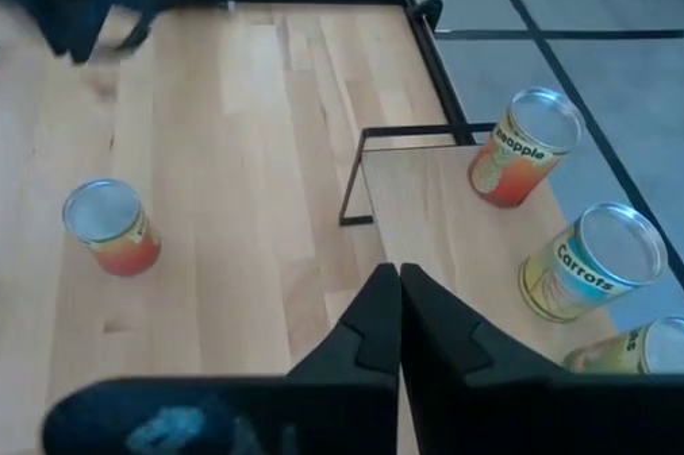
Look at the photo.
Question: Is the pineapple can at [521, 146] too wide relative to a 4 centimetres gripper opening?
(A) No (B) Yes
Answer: B

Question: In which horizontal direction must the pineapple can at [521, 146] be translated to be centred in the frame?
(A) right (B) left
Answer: B

